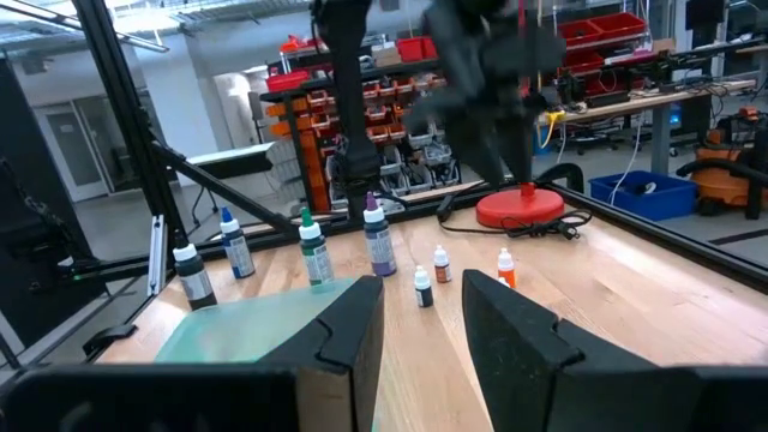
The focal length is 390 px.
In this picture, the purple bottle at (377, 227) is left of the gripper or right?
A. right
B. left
B. left
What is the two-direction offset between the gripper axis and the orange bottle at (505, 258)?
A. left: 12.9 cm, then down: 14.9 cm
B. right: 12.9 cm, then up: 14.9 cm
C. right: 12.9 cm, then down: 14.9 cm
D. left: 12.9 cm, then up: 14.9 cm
C. right: 12.9 cm, then down: 14.9 cm
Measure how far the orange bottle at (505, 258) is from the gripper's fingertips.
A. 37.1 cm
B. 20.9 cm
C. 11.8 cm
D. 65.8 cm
A. 37.1 cm
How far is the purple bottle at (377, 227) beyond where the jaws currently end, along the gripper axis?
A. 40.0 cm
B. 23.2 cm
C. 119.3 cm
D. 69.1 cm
A. 40.0 cm
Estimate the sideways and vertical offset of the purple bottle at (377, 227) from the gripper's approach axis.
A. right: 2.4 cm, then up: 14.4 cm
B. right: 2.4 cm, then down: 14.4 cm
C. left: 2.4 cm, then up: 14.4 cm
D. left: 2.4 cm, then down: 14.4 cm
D. left: 2.4 cm, then down: 14.4 cm
